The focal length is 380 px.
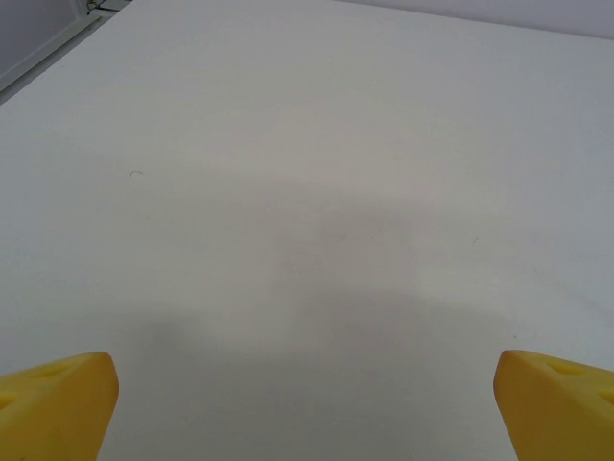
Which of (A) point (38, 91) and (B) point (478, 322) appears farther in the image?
(A) point (38, 91)

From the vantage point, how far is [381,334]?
0.158 meters

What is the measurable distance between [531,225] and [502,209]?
0.054ft

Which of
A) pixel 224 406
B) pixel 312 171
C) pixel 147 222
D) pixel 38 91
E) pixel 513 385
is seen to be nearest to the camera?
pixel 513 385

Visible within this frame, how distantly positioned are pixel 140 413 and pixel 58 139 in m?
0.176

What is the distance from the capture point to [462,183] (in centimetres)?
22.1

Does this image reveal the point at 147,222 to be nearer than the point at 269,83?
Yes

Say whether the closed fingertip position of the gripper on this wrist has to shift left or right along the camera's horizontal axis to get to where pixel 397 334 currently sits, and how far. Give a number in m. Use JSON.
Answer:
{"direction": "right", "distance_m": 0.038}

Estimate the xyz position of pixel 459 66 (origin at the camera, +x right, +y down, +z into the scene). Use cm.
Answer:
(13.1, -13.8, 31.4)

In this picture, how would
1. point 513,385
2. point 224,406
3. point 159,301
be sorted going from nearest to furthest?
point 513,385, point 224,406, point 159,301

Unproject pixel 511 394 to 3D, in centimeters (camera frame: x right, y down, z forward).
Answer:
(4.8, 3.8, 8.6)

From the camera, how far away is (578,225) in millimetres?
205

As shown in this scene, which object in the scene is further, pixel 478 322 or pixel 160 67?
pixel 160 67

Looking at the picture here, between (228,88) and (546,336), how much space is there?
9.60 inches

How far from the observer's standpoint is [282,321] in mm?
160

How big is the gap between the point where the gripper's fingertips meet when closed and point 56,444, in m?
0.055

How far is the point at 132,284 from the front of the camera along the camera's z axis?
0.546 feet

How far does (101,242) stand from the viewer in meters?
0.180

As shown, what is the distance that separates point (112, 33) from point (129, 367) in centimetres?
29.7

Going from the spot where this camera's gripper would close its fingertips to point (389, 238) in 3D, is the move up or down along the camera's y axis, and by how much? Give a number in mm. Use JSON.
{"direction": "up", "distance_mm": 30}

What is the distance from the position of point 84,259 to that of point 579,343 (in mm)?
223

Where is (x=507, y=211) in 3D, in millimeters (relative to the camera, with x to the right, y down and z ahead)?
(114, -10, 208)

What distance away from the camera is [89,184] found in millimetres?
203

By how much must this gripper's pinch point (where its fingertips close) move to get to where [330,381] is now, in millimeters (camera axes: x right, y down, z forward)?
(8, 24, 51)

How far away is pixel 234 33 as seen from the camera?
330mm

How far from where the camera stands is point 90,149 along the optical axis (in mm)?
222
